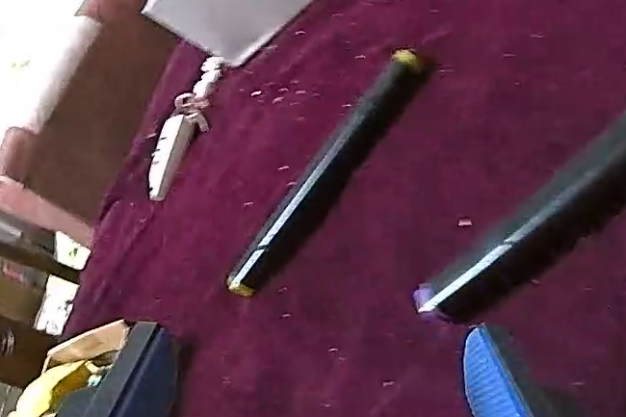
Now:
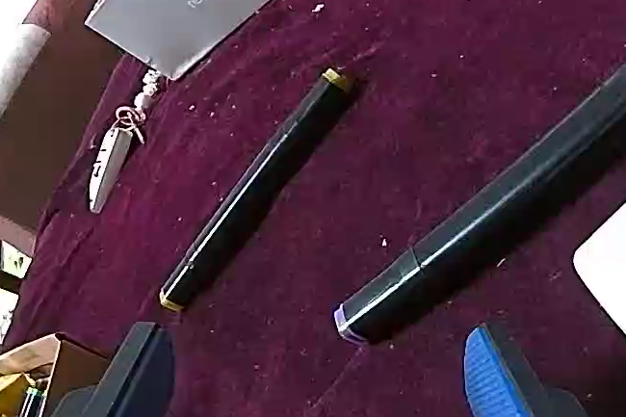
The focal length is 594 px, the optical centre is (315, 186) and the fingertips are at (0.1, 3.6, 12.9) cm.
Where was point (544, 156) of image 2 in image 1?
out of view
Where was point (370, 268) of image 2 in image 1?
[451, 247]
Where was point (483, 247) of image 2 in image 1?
[568, 223]
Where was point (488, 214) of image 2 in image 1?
[573, 190]
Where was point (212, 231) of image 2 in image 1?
[283, 215]
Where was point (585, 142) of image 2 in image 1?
out of view
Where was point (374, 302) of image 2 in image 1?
[458, 281]
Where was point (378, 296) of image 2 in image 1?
[461, 274]
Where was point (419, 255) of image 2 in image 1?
[502, 233]
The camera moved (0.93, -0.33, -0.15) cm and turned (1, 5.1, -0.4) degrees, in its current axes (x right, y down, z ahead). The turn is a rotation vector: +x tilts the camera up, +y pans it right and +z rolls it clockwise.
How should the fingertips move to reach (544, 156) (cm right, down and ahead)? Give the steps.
In image 1: out of view, so can't triangulate
Depth ≈ 15.3 cm
Right of the camera ≈ 6.2 cm
Down from the camera ≈ -0.8 cm
Offset = (right, down, depth) - fingertips = (6.2, -0.8, 15.3) - (0.1, 3.6, 12.9) = (6.1, -4.4, 2.4) cm
Between the fingers? no
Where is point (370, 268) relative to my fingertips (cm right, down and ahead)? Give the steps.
In image 1: (451, 247)
Lens distortion: too large to triangulate
Depth ≈ 20.8 cm
Right of the camera = (x - centre x) × depth / focal length = (370 - 315) × 20.8 / 594 = 1.9 cm
Down from the camera = (y - centre y) × depth / focal length = (268 - 186) × 20.8 / 594 = 2.9 cm
Offset = (right, down, depth) - fingertips = (1.9, 2.9, 20.8) - (0.1, 3.6, 12.9) = (1.8, -0.7, 7.9) cm
Between the fingers? no
